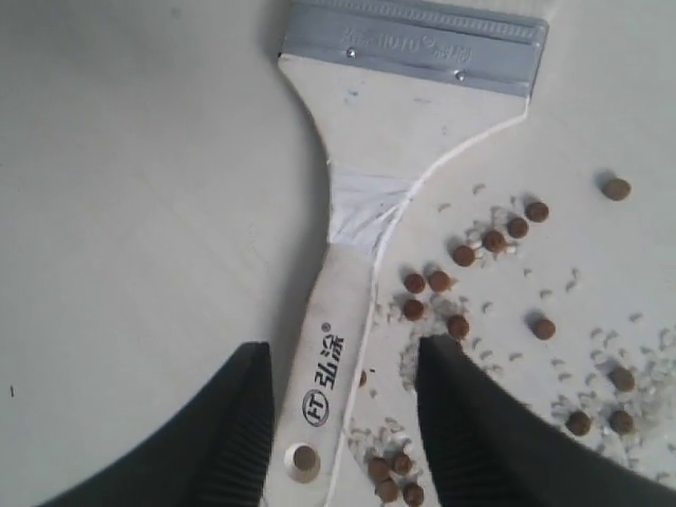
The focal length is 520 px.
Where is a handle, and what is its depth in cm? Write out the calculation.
Position in the image: (322, 380)
Opposite edges: (291, 371), (354, 387)
Apparent size = sqrt((354 - 291)**2 + (387 - 371)**2) = 65 px
Real size ~ 2.3 cm
Distance = focal length * real size / apparent size = 520 * 2.3 / 65 = 18.4 cm
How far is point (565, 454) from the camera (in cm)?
7.2
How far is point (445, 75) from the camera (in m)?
0.198
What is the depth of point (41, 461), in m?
0.220
